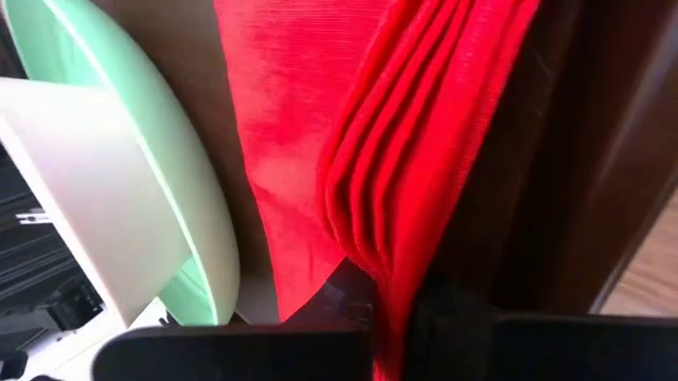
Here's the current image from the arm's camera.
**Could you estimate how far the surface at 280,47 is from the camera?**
about 4.5 in

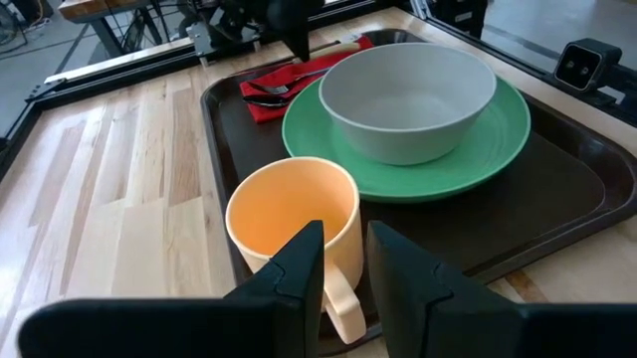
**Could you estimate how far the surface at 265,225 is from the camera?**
about 9.8 in

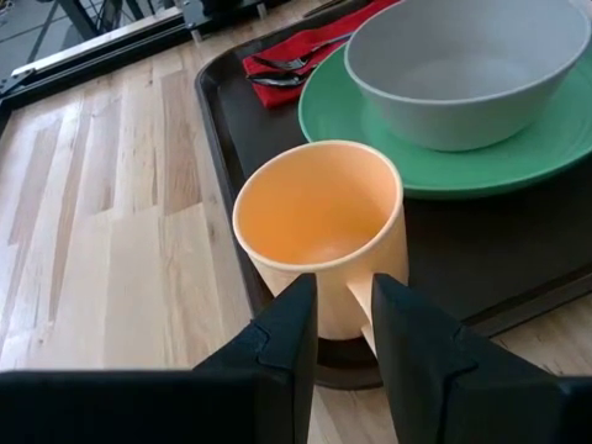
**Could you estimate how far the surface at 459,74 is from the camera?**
about 14.4 in

